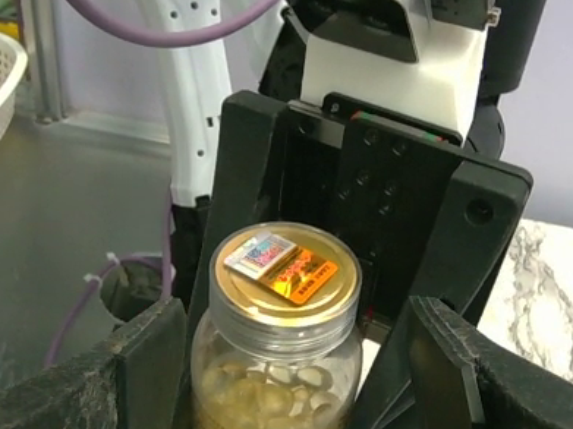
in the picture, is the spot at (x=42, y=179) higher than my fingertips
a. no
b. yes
b
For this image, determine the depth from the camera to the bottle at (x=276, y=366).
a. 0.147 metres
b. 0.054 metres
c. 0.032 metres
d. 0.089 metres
a
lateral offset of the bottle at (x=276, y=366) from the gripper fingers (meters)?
0.005 metres left
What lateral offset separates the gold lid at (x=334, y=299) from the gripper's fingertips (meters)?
0.010 metres right
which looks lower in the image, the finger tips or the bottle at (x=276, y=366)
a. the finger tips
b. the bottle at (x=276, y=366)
b
